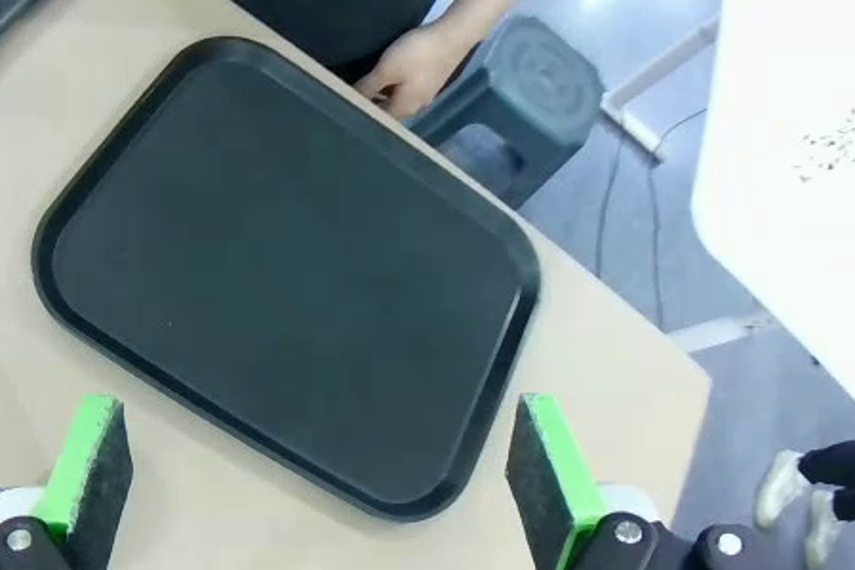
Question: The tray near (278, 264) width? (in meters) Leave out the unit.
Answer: 0.345

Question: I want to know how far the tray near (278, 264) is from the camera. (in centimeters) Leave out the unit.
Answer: 48.5

